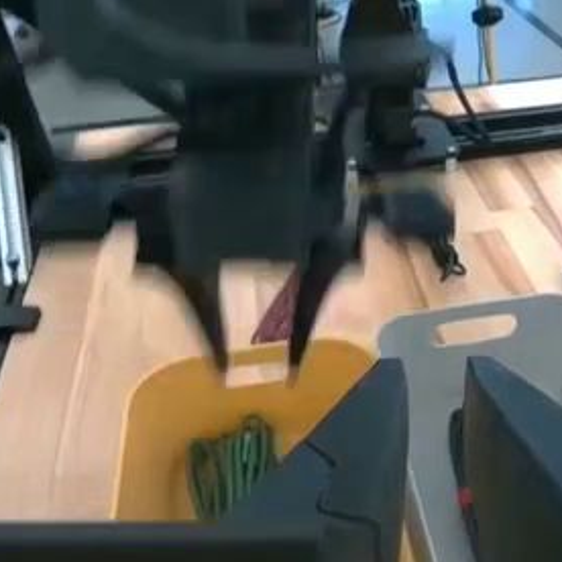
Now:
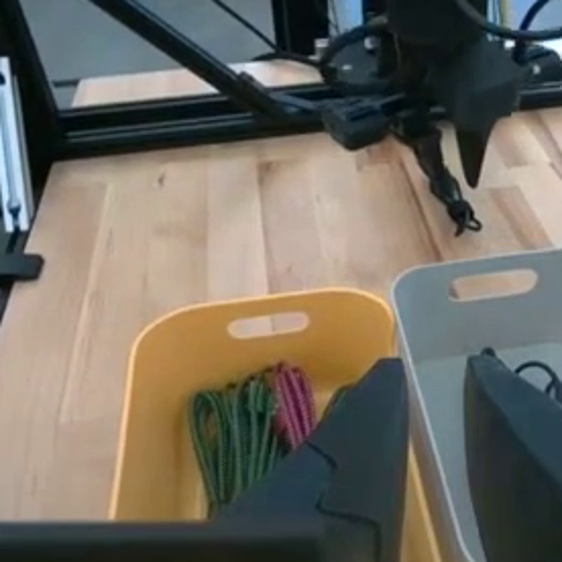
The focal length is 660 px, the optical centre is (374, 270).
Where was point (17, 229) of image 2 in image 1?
[15, 281]
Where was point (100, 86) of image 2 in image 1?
[98, 140]
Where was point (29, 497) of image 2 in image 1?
hidden
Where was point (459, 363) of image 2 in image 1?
[444, 407]
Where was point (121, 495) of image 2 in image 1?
hidden
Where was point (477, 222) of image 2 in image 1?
[461, 267]
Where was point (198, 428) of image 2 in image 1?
[195, 474]
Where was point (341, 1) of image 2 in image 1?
[331, 50]
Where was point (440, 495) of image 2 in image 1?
[422, 540]
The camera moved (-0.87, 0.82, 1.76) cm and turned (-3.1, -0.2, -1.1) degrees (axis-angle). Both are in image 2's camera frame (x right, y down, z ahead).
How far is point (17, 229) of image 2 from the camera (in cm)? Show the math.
Same point in image 1: (15, 281)
Lens distortion: small
With the camera's turn undone = (15, 281) rotated by (3.1, 0.2, 1.1) degrees = (18, 238)
Disparity in y = 238 − 229 = 9 px, too small to triangulate
Depth by eye ≈ 57.2 cm
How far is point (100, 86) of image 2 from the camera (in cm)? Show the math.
Same point in image 1: (98, 140)
Lens distortion: small
With the camera's turn undone = (98, 140) rotated by (3.1, 0.2, 1.1) degrees = (100, 97)
Disparity in y = 97 − 86 = 11 px
Pixels from centre = 97 − 270 = -173 px
Depth = (focal length × move down − pixels from centre × move ahead) ÷ disparity = (660 × 0.82 − (-173) × 1.76) ÷ 11 = (541.2 − (-304.48)) ÷ 11 = 845.68 ÷ 11 = 76.9 cm
